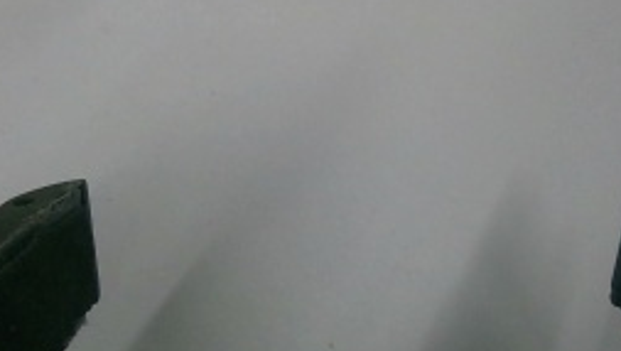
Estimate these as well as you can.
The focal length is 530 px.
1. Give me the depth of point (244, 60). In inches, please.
It's 6 inches away.
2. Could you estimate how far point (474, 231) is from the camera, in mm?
Roughly 130 millimeters.
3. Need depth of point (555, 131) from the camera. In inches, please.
6 inches or so.
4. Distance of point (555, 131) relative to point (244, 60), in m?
0.09 meters
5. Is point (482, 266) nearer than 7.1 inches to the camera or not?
Yes
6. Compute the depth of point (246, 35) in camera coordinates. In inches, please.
Roughly 6 inches.
